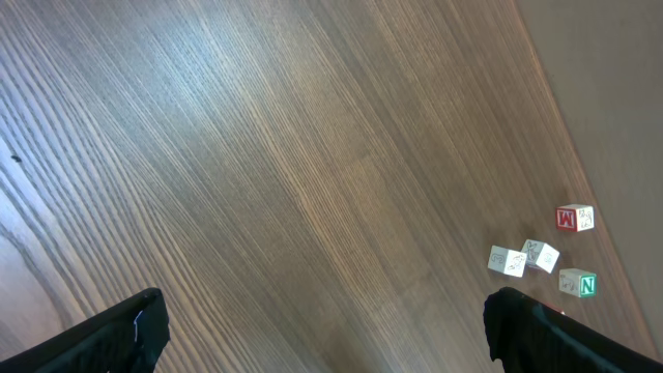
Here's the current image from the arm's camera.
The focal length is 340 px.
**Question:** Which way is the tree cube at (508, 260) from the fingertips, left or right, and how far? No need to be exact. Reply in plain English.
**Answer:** Close to 8 in right.

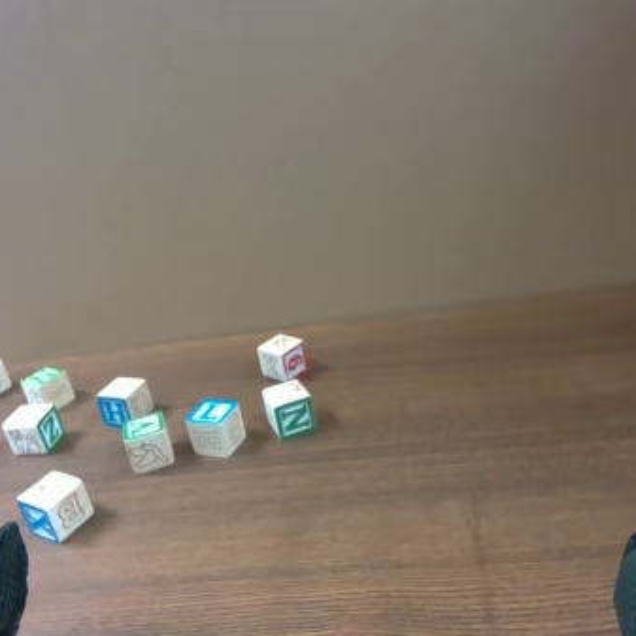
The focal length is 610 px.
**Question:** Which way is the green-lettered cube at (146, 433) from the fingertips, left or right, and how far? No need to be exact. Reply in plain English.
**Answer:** Close to 5 in left.

